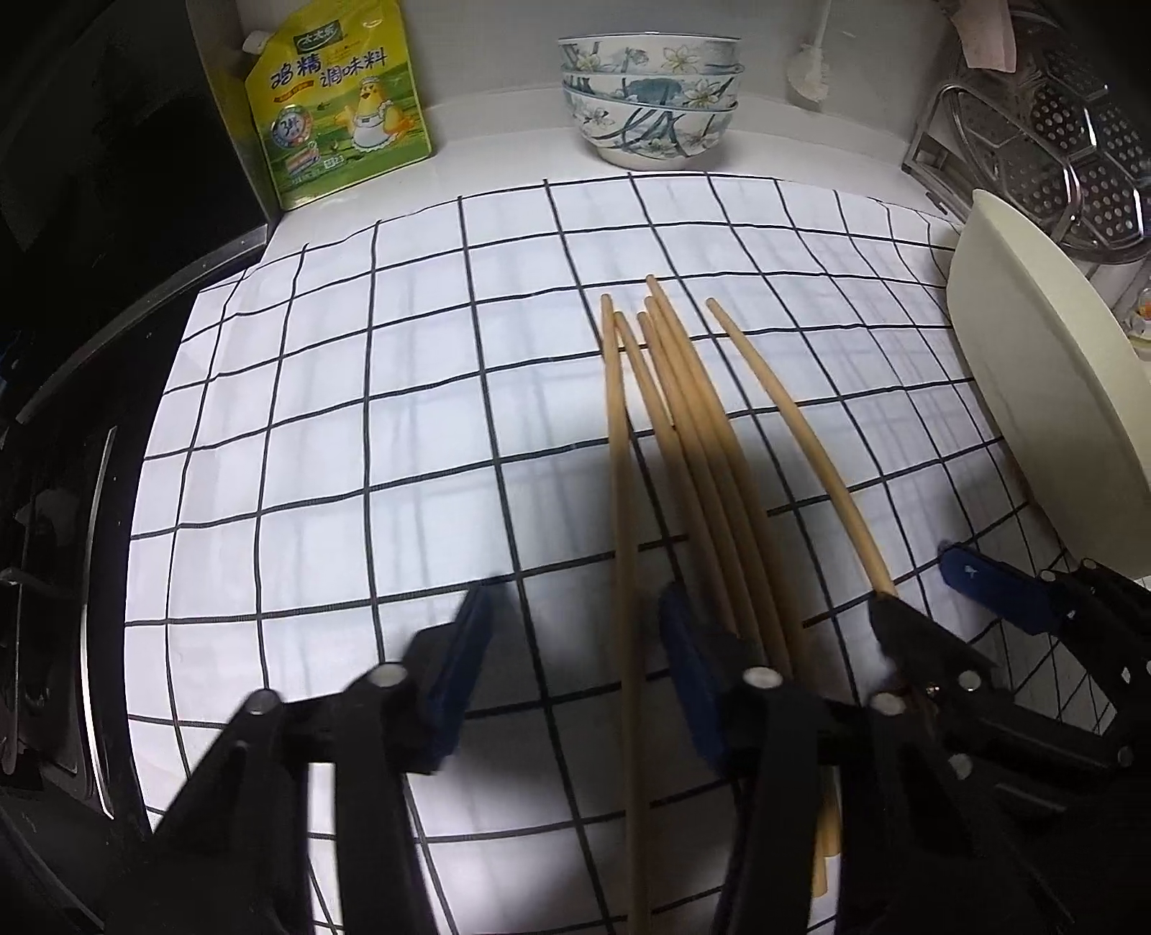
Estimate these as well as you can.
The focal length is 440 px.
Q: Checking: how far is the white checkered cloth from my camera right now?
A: 15.2 cm
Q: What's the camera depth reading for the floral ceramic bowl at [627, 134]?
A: 20.5 cm
